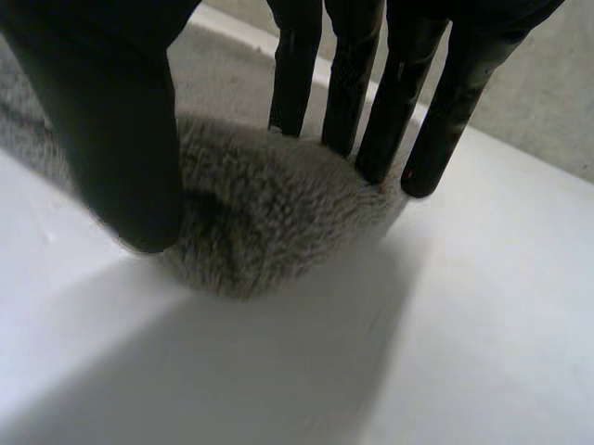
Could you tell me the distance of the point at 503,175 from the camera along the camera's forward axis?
45.1 cm

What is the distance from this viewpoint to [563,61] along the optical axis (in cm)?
51.6

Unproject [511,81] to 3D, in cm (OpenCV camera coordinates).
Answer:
(33.3, -21.2, 55.4)

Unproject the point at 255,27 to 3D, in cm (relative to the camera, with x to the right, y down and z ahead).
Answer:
(-7.6, -38.6, 73.0)

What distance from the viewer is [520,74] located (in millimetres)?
546

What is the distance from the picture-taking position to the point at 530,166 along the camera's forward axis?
505mm

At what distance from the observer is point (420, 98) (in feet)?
2.030

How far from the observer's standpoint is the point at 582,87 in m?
0.515

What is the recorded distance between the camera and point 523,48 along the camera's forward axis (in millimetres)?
533

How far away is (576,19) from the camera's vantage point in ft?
1.624

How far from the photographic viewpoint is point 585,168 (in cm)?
54.3
